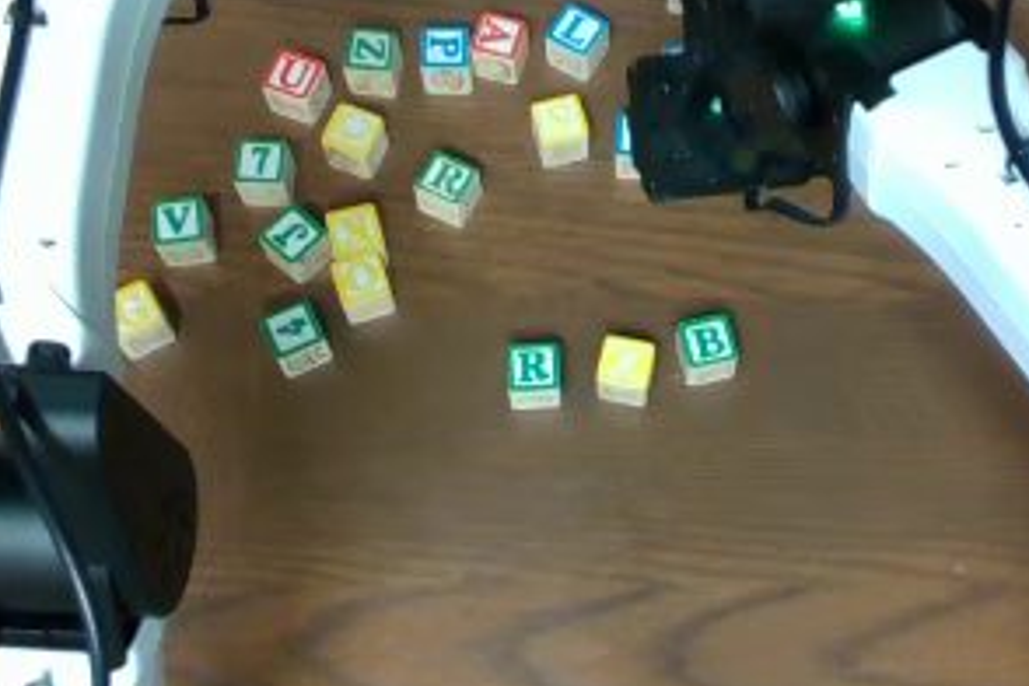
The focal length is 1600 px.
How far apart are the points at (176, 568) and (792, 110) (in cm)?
28.0
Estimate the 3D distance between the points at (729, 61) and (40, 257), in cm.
33.0
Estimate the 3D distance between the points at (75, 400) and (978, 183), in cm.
30.2
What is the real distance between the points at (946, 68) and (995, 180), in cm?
5.2
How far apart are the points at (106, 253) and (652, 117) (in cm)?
29.5
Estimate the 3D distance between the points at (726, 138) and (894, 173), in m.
0.162
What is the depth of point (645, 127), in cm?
74.9
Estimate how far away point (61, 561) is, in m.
0.525
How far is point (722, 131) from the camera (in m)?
0.720
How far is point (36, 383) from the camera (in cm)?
48.4
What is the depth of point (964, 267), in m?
0.566
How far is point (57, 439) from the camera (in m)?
0.481
